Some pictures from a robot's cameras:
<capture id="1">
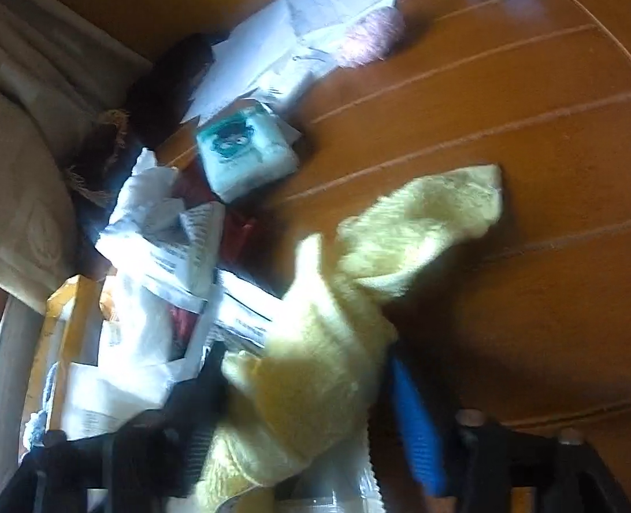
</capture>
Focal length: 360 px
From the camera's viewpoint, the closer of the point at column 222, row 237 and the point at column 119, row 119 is the point at column 222, row 237.
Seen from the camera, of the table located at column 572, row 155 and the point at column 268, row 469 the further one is the table located at column 572, row 155.
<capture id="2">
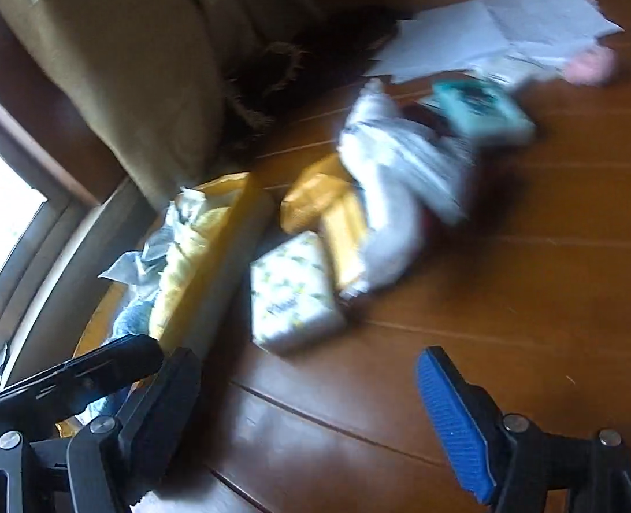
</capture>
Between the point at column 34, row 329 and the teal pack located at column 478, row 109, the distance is 50.8 centimetres.
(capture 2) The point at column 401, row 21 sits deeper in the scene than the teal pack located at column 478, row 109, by 25.3 centimetres.
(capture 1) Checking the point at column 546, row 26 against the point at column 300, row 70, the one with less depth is the point at column 546, row 26.
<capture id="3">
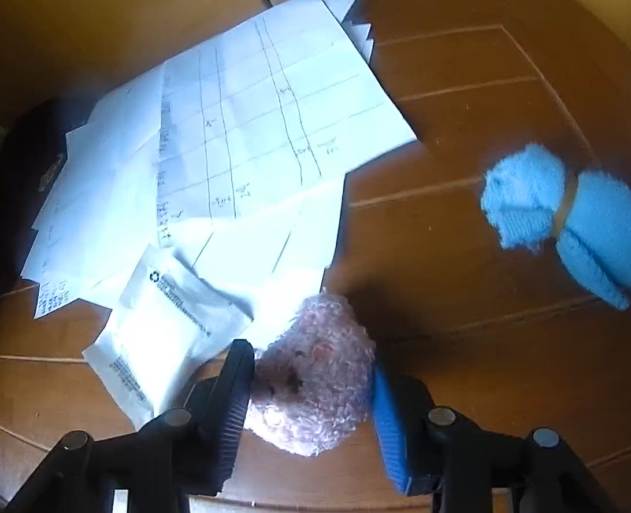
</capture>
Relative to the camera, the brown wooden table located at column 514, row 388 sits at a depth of 10.7 centimetres.
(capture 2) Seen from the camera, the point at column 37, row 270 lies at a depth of 41.3 centimetres.
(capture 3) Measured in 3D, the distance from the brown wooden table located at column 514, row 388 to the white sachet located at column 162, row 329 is 15.4 centimetres.
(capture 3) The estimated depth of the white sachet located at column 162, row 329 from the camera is 15.6 centimetres.
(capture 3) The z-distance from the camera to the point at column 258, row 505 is 11.6 centimetres.
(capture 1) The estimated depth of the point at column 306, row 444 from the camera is 9.3 centimetres.
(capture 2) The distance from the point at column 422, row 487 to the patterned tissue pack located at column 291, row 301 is 13.1 centimetres.
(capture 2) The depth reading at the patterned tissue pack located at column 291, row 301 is 21.4 centimetres.
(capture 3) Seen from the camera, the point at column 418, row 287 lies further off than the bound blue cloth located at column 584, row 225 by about 3.9 centimetres.
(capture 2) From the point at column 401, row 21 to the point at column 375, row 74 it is 16.3 centimetres.
